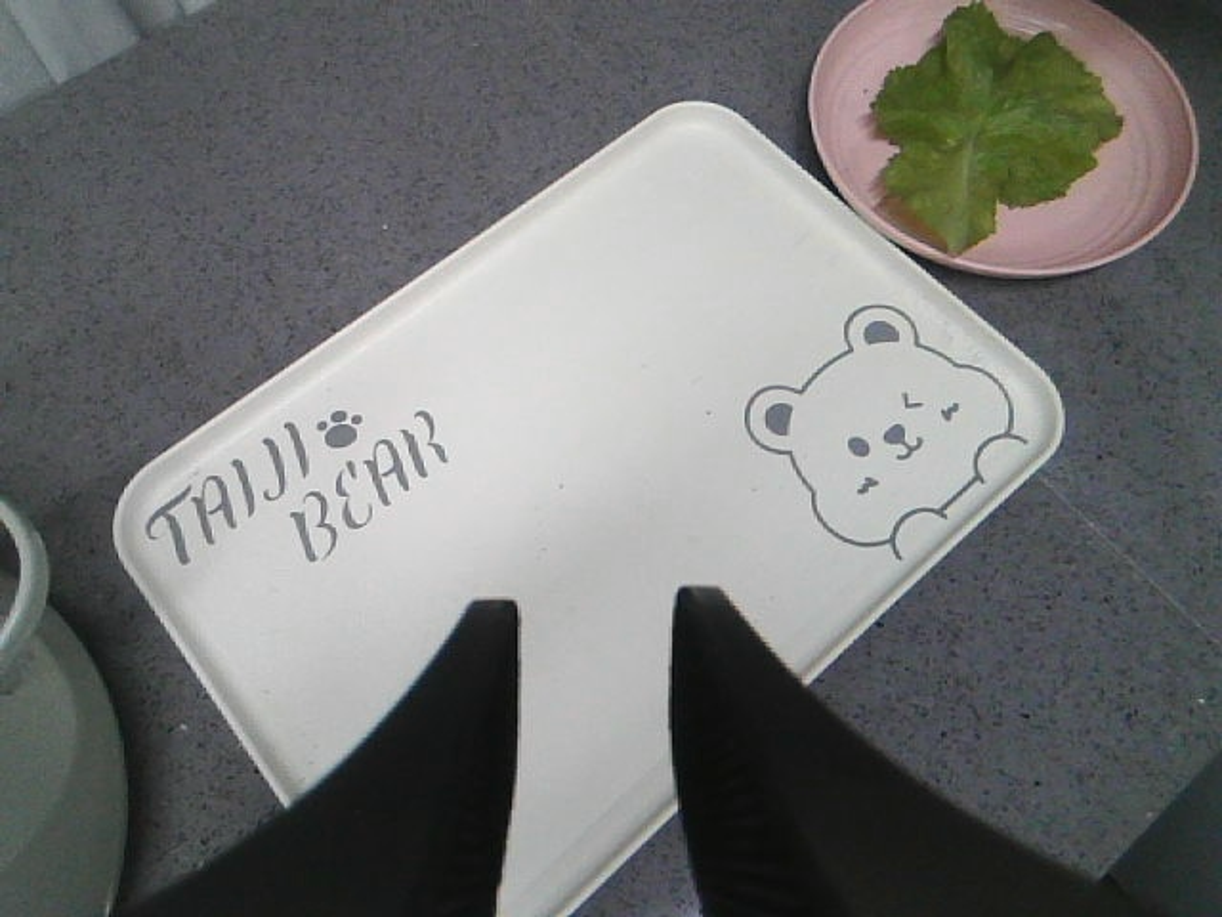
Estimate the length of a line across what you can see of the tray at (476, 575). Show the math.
Real size ≈ 38.1 cm
Edge pixels: (266, 775), (854, 217)
Size in the image = √((854 - 266)² + (775 - 217)²) = 811 px
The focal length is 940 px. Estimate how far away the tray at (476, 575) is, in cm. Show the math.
Distance = focal length × real size / size in the image = 940 × 38.1 / 811 = 44.2 cm
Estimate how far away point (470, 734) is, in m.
0.083
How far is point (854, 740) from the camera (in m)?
0.083
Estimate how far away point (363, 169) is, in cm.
53.0
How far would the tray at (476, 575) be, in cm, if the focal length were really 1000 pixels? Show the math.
Distance = focal length × real size / size in the image = 1000 × 38.1 / 811 = 47.0 cm
